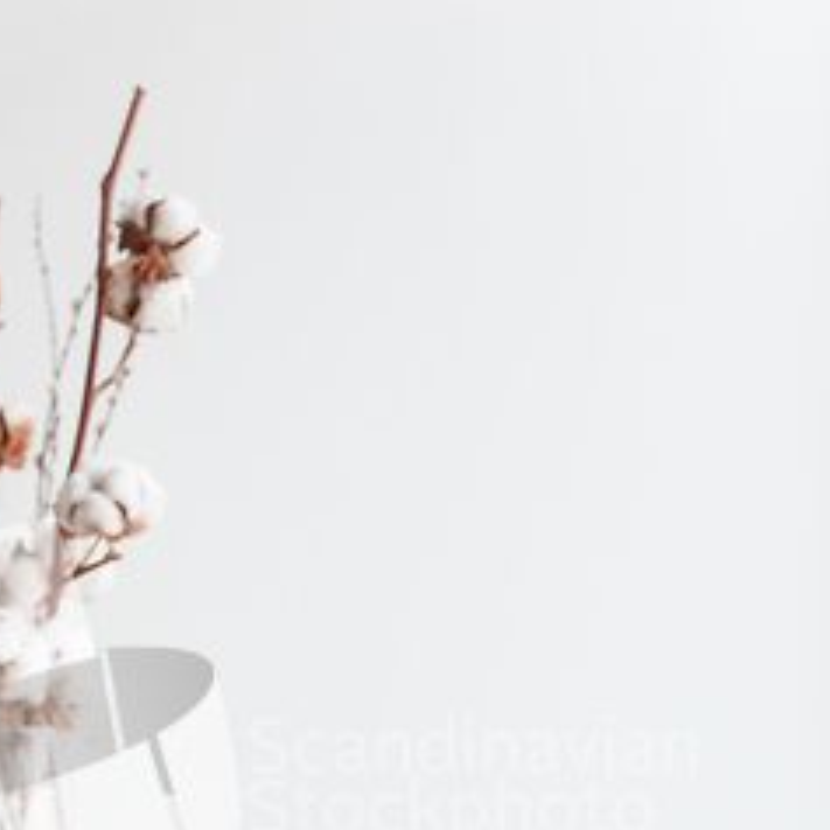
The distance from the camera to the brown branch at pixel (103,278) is one hundred thirty-nine centimetres.
